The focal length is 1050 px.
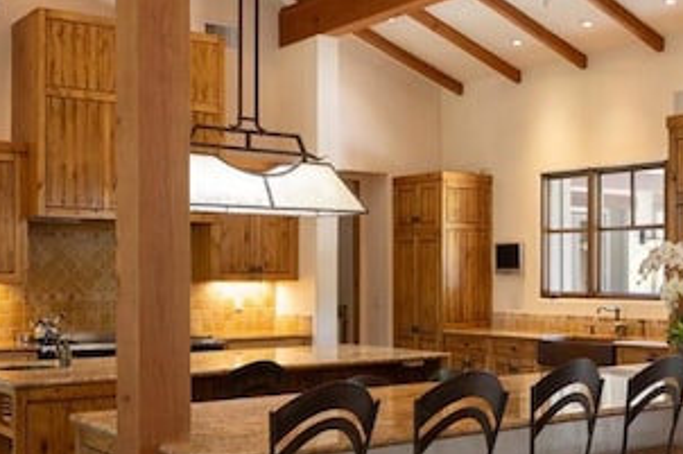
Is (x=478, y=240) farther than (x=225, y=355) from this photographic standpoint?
Yes

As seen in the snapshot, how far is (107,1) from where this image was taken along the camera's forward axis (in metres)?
8.86

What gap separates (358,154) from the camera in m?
10.3

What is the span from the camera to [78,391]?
5.18m

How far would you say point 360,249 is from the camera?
10880mm

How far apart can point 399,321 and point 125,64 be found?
275 inches

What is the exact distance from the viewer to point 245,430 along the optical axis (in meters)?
3.96

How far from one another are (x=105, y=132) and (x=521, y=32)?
376 centimetres

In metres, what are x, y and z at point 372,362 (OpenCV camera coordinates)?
(0.20, 0.86, 6.65)

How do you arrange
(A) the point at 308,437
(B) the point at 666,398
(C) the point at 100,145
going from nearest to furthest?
(A) the point at 308,437 → (B) the point at 666,398 → (C) the point at 100,145

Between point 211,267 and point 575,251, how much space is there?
327cm

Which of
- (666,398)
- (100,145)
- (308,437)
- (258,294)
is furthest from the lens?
(258,294)

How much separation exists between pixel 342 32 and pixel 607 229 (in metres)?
2.90

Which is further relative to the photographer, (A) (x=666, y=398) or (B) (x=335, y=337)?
(B) (x=335, y=337)

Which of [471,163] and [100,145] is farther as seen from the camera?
[471,163]

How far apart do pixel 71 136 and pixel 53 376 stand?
3130 millimetres

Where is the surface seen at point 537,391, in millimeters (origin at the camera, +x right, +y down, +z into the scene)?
(749, 630, 4009)

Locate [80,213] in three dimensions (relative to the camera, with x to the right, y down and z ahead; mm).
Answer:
(-1989, -106, 8045)

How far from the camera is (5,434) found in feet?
17.3

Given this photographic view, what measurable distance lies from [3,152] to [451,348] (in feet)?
14.5

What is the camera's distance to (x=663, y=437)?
532 cm

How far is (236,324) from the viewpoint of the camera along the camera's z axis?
375 inches

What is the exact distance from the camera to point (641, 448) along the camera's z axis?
512 cm
